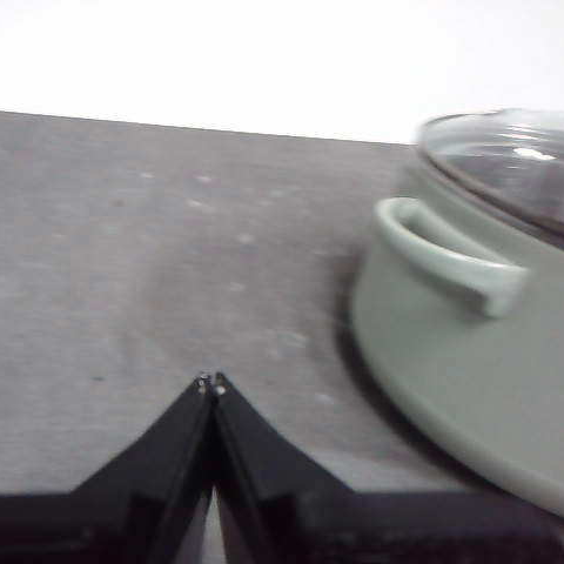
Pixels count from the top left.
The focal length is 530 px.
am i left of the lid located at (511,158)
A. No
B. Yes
B. Yes
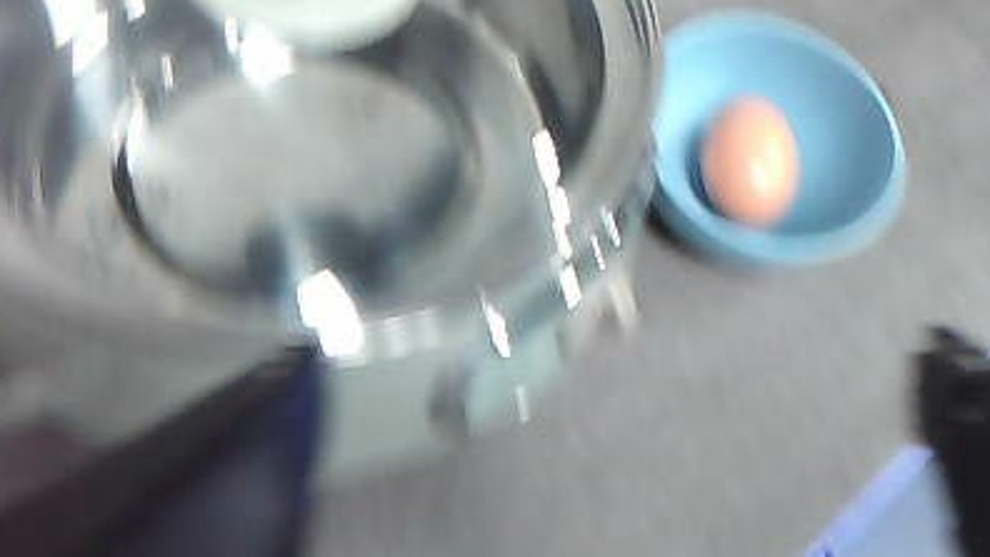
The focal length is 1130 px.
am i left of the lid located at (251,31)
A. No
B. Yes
A. No
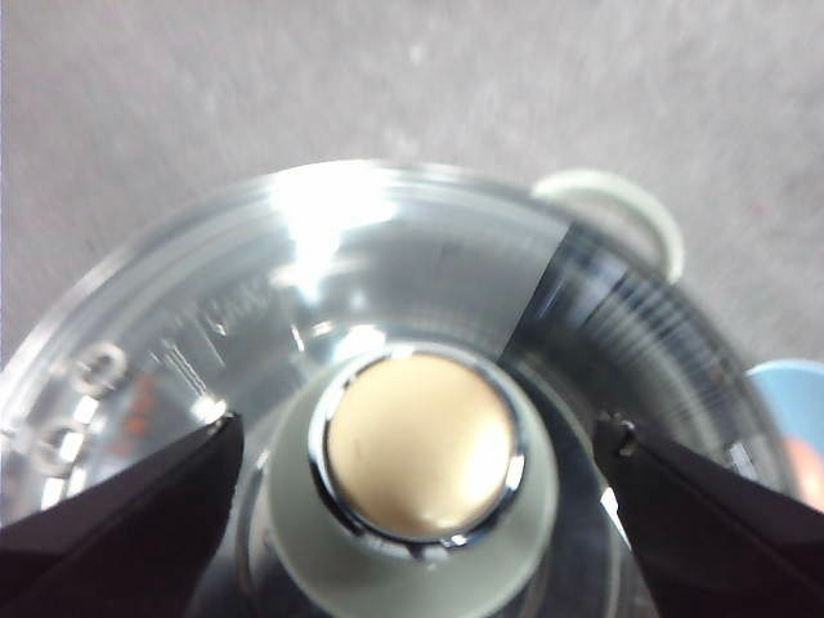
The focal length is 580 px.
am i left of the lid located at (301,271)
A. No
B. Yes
A. No
